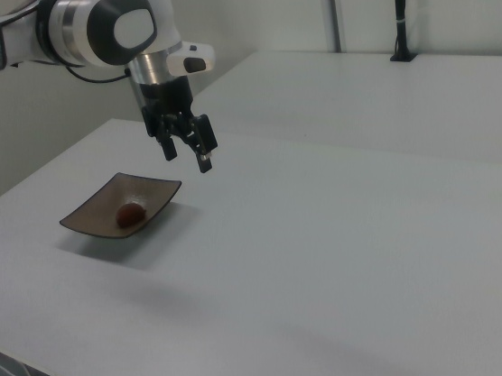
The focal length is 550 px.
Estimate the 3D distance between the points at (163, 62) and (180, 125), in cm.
11.4
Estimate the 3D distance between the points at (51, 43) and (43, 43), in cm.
1.6
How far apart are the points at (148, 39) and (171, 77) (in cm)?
8.6
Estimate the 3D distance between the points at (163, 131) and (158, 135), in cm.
2.9
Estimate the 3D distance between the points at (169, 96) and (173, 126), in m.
0.057
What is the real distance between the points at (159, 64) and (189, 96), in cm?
8.1
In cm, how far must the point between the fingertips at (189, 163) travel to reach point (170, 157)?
4.4
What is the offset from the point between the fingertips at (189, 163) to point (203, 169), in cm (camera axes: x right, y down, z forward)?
3.1, 1.1, -3.8
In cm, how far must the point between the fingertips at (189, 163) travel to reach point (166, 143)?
5.4
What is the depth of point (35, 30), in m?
0.736
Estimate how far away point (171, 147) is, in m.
0.966
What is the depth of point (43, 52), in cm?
75.1
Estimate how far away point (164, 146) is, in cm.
95.5
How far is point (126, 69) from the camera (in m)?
0.850
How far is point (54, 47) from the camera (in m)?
0.734
